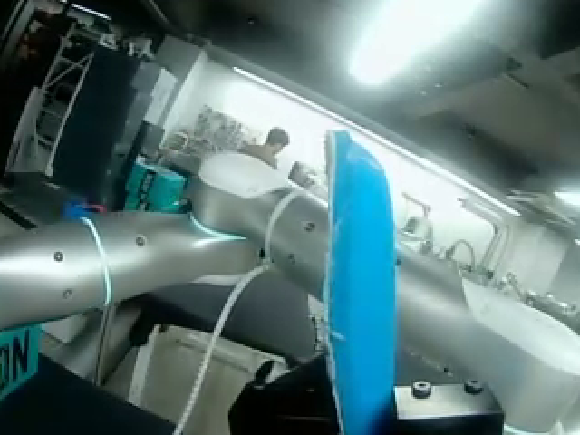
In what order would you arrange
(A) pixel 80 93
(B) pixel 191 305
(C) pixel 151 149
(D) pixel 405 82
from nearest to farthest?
(B) pixel 191 305 < (A) pixel 80 93 < (C) pixel 151 149 < (D) pixel 405 82

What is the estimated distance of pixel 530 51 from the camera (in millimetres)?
2118

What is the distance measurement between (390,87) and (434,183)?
1.597 meters

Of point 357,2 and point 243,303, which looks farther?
point 357,2

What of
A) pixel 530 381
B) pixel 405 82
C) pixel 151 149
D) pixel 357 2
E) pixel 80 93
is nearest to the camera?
pixel 530 381

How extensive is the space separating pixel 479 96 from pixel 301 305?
279.9cm

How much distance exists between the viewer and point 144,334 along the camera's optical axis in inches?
52.41

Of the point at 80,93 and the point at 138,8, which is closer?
the point at 80,93

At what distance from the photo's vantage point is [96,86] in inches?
61.33

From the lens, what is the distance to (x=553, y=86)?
2377 mm

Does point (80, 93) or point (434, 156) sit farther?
point (434, 156)

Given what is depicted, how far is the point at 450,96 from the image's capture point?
3305mm

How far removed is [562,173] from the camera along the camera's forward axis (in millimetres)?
3627

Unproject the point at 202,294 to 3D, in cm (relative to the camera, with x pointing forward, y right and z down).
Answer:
(145.8, -35.2, 29.7)

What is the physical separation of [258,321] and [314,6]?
2.876 metres

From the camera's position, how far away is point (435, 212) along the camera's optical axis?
488.8 cm

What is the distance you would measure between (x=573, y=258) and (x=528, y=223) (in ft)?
3.094

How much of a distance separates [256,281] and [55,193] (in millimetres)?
1060

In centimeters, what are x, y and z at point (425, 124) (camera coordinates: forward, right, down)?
(450.9, 167.3, -118.6)

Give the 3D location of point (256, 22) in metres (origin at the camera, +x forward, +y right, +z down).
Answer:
(4.106, -0.492, -2.264)

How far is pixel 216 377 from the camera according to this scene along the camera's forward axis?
2.040m

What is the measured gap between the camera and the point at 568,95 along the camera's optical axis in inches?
92.30

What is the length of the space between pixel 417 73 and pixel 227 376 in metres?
3.100
